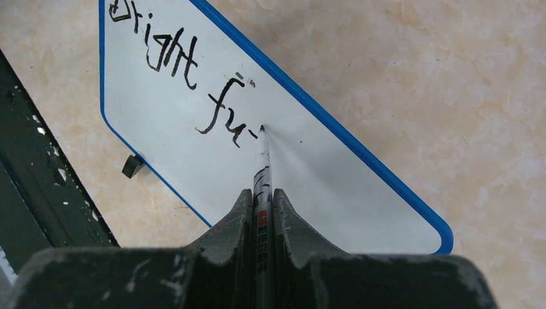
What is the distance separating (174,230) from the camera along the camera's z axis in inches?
13.39

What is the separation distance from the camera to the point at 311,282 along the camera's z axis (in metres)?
0.033

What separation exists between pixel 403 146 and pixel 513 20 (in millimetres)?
212

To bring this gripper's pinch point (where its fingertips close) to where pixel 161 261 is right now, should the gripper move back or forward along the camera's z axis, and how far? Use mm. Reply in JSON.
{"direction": "back", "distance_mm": 115}

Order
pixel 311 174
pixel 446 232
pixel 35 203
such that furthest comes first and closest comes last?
1. pixel 35 203
2. pixel 311 174
3. pixel 446 232

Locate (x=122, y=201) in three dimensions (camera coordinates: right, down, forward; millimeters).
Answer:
(-186, 56, 341)

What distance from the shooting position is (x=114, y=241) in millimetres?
339

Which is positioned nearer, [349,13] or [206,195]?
[206,195]

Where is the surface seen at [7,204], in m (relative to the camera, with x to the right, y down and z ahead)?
(-0.325, 0.058, 0.336)

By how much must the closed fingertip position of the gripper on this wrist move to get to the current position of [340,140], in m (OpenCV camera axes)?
(0.043, -0.030, 0.013)

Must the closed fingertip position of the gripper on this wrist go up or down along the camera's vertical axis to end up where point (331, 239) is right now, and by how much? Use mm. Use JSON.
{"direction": "down", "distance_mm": 43}

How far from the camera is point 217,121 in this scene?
0.212 m

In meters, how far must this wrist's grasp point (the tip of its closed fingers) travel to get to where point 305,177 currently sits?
0.052

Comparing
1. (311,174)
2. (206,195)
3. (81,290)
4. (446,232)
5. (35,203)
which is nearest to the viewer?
(81,290)

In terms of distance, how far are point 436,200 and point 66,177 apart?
459mm

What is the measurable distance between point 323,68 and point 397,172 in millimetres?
158

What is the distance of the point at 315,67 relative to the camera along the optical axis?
0.345 metres

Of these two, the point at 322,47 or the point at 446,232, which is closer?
the point at 446,232

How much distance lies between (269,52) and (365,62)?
0.394 ft

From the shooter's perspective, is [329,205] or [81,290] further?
[329,205]

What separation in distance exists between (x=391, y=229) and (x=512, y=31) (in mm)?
347

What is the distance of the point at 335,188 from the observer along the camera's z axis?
183 mm

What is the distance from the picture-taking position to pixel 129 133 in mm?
301

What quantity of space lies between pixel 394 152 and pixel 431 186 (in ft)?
0.203

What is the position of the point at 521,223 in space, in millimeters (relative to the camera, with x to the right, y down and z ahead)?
(307, 82, 340)

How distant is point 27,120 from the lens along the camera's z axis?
1.125ft

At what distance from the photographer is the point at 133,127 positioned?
0.288 metres
